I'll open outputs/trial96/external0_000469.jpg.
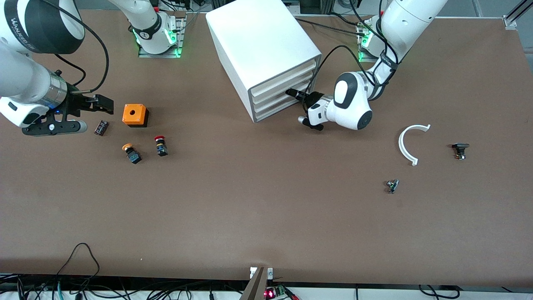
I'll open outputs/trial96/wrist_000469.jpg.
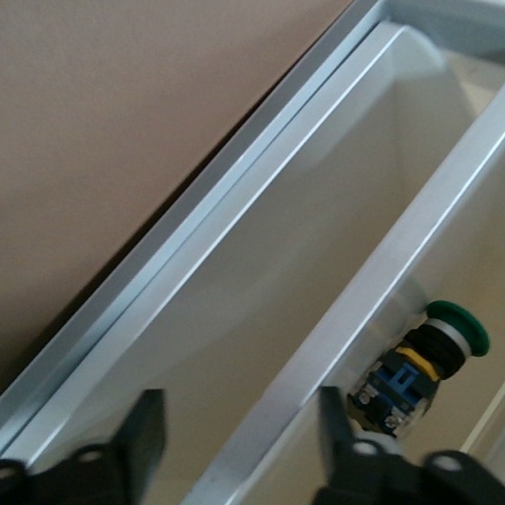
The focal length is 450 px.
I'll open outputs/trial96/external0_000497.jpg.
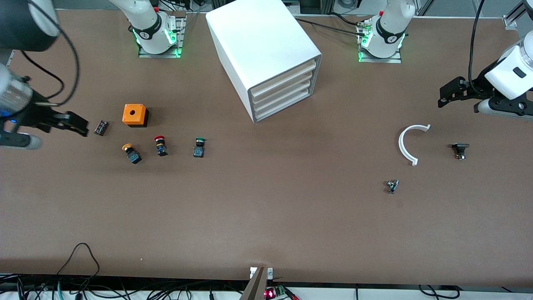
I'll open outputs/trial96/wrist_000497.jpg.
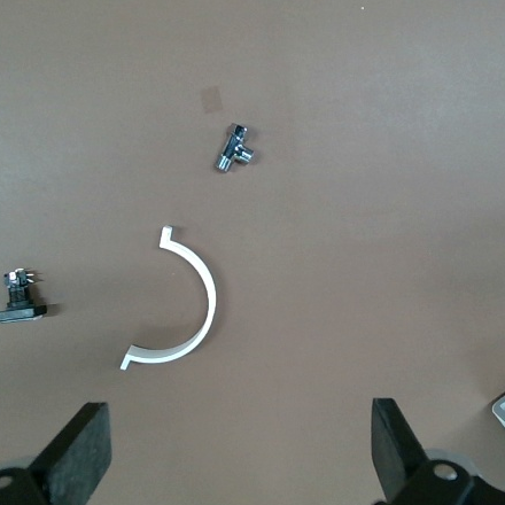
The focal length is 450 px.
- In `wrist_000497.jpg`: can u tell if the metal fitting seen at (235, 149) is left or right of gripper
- Left
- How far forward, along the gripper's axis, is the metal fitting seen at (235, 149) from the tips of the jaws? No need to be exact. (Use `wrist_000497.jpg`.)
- About 39 cm
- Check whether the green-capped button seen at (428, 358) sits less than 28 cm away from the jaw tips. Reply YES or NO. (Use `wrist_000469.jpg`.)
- YES
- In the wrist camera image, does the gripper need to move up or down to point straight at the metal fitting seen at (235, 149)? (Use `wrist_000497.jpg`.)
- Up
